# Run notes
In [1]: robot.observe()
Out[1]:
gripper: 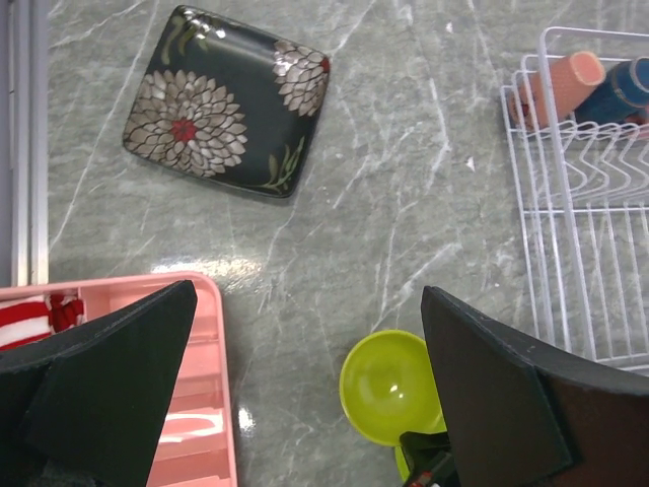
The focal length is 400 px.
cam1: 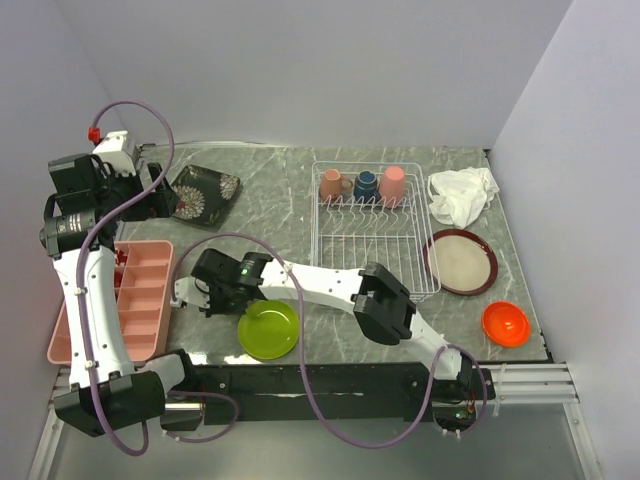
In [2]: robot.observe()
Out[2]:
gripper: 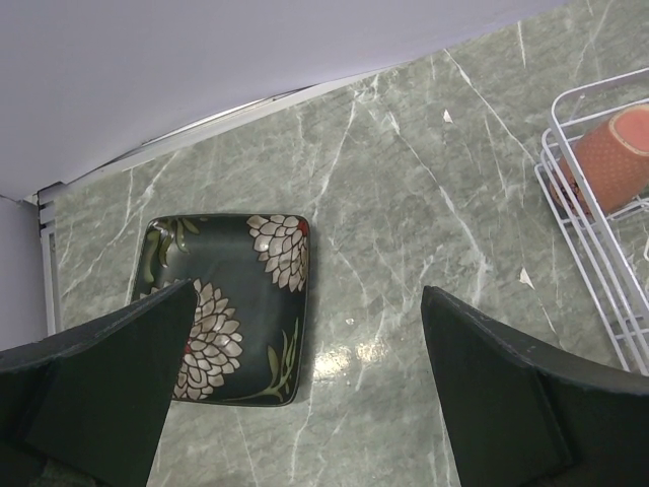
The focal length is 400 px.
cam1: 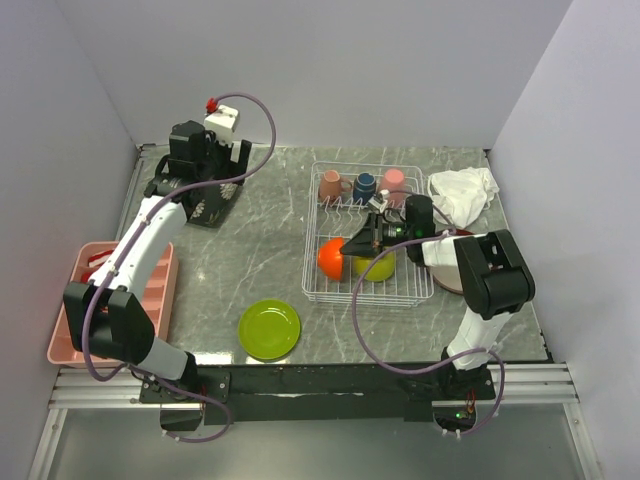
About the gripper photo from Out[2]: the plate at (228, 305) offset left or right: Left 3.8 inches
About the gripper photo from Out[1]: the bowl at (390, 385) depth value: 17.0 inches
